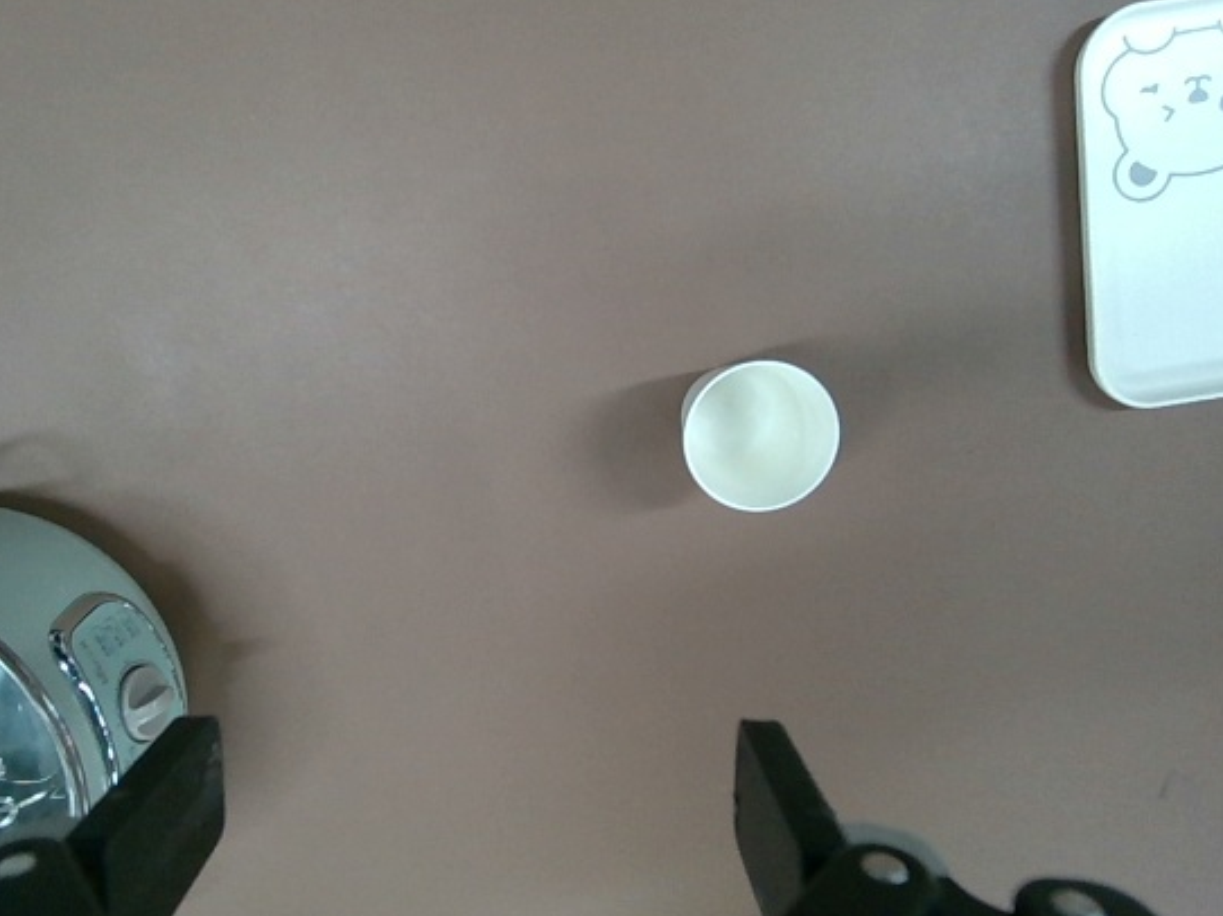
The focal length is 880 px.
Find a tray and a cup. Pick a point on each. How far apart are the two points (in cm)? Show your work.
Tray: at (1165, 64), depth: about 47.6 cm
Cup: at (759, 420), depth: about 51.6 cm
Difference across the image: about 29.0 cm
Depth difference = 51.6 - 47.6 = 4.0 cm
Straight-line distance = sqrt(difference across the image^2 + depth difference^2) = sqrt(29.0^2 + 4.0^2) = 29.3 cm
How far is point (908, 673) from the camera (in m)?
0.543
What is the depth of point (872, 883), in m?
0.101
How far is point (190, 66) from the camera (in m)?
0.494
